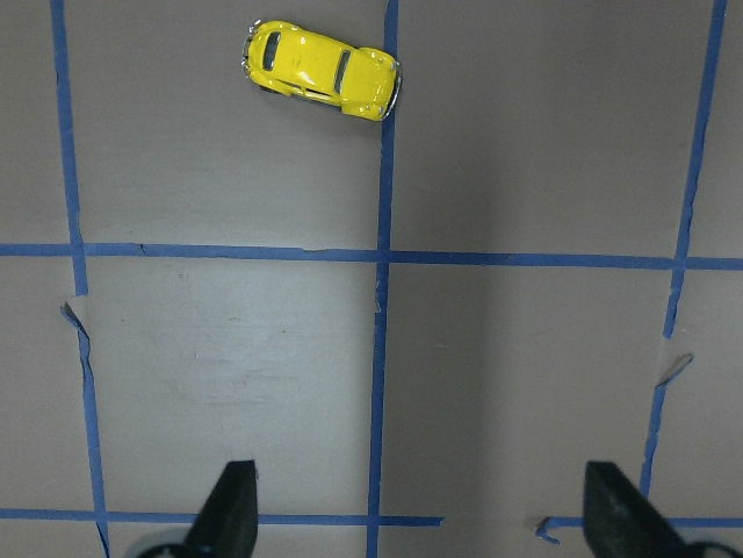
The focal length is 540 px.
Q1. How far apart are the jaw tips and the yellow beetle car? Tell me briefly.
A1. 313 mm from the fingertips.

